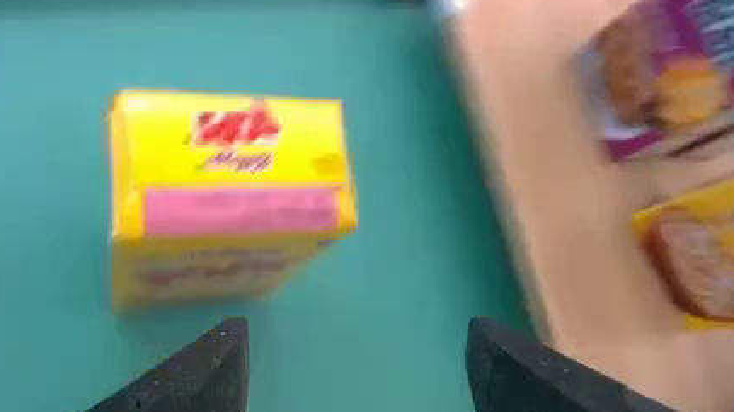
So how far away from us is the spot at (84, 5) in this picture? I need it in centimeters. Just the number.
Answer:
25.7
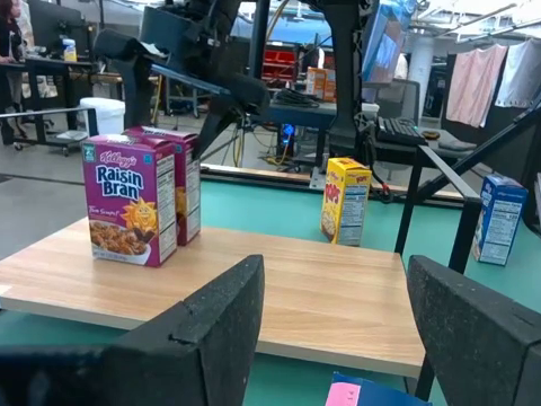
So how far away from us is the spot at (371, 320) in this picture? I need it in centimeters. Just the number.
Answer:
30.1
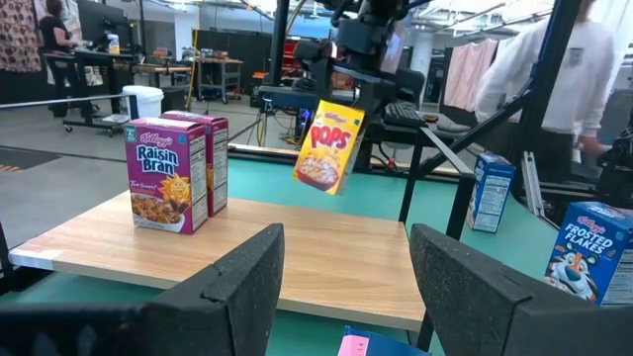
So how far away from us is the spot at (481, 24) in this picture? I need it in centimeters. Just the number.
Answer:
298.4
